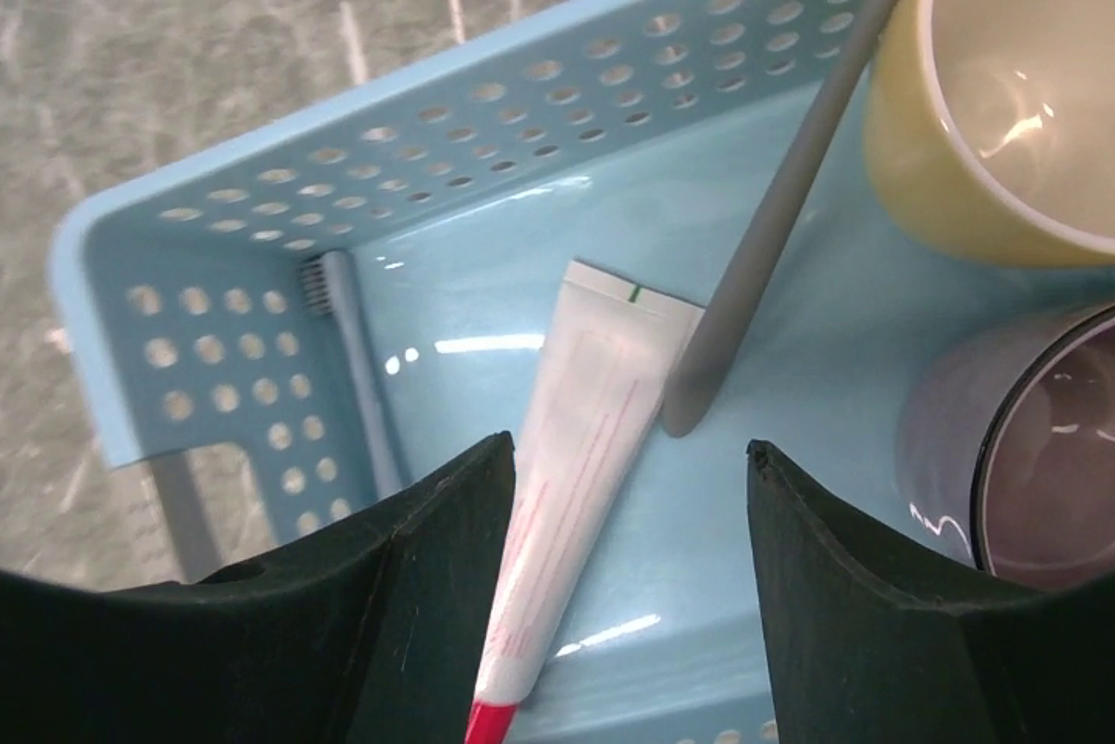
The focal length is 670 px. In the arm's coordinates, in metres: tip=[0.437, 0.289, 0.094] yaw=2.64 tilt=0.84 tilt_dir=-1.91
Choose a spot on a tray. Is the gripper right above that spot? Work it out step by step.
Tray: at (578, 140)
Where the gripper would land: (676, 415)
Error right in the picture ≈ -0.028 m
Error up in the picture ≈ 0.087 m
Picture right, in the arm's axes = (cos(yaw), sin(yaw)) = (cos(2.64), sin(2.64)) = (-0.877, 0.481)
Picture up, in the arm's axes = (-sin(yaw), cos(yaw)) = (-0.481, -0.877)
Move = error right * picture right + error up * picture up = -0.028 * (-0.877, 0.481) + 0.087 * (-0.481, -0.877) = (-0.017, -0.090) m
New position = tip + move = (0.437, 0.289) + (-0.017, -0.090) = (0.420, 0.199) m
Distance to move = sqrt((-0.017)^2 + (-0.090)^2) = 0.092 m
Lined up (within 0.02 m)? 0.092 >= 0.02, so no
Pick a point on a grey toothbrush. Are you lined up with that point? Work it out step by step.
Grey toothbrush: at (327, 272)
Where the gripper would land: (676, 415)
Error right in the picture ≈ -0.122 m
Error up in the picture ≈ 0.050 m
Picture right, in the arm's axes = (cos(yaw), sin(yaw)) = (cos(2.64), sin(2.64)) = (-0.877, 0.481)
Picture up, in the arm's axes = (-sin(yaw), cos(yaw)) = (-0.481, -0.877)
Move = error right * picture right + error up * picture up = -0.122 * (-0.877, 0.481) + 0.050 * (-0.481, -0.877) = (0.083, -0.103) m
New position = tip + move = (0.437, 0.289) + (0.083, -0.103) = (0.520, 0.186) m
Distance to move = sqrt(0.083^2 + (-0.103)^2) = 0.132 m
Lined up (within 0.02 m)? 0.132 >= 0.02, so no
